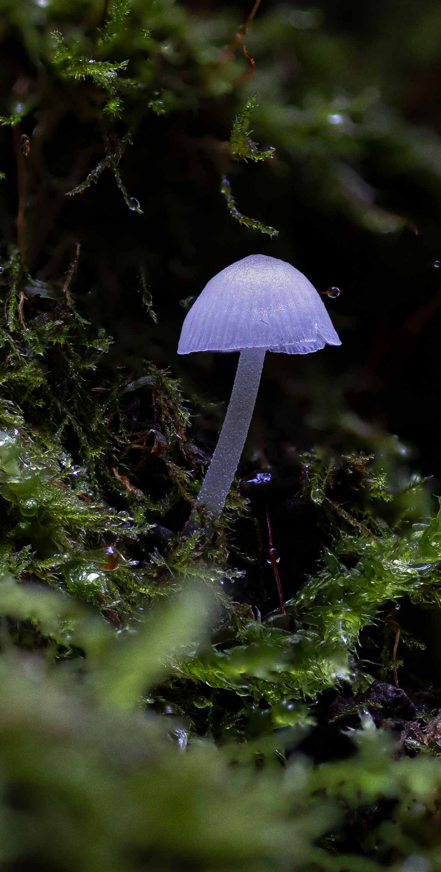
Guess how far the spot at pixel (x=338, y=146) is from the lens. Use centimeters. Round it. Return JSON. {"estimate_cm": 6}
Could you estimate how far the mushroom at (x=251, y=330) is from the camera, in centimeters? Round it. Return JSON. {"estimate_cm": 5}
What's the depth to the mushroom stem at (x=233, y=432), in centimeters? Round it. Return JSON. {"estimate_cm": 6}
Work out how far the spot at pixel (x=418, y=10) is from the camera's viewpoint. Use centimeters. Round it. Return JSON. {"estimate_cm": 6}
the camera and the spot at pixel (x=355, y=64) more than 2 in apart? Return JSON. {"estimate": true}
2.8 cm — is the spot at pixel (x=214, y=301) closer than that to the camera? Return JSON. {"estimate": false}
